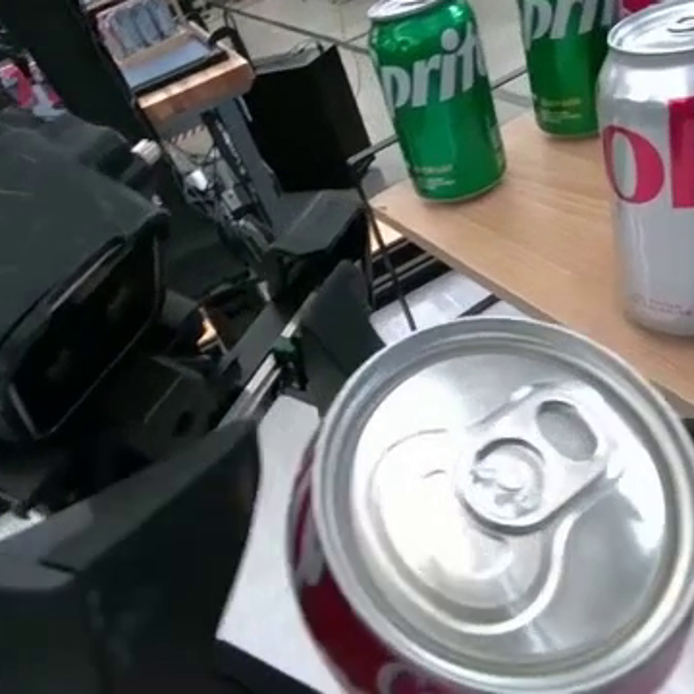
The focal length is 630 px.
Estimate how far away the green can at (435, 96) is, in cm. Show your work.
Physical size: about 6.3 cm
Endpoints: (388, 108), (488, 84)
Size in pixels = sqrt((488 - 388)^2 + (108 - 84)^2) = 103 px
Depth = focal length * physical size / size in pixels = 630 * 6.3 / 103 = 38.5 cm
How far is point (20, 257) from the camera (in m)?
0.12
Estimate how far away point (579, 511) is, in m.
0.09
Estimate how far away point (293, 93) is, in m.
2.31
